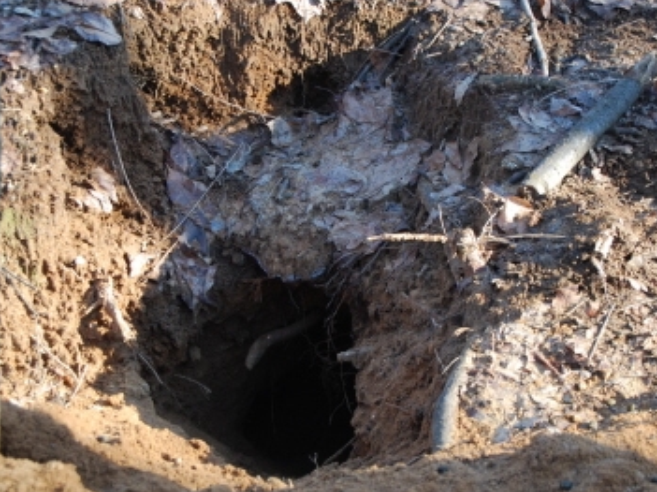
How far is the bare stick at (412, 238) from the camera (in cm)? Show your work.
Opposite edges: (366, 238), (448, 238)
Real span ~ 37.4 cm
Span in the image = 448 - 366 = 82 px
Focal length ~ 1100 px
Depth = focal length * real span / span in the image = 1100 * 37.4 / 82 = 501.7 cm
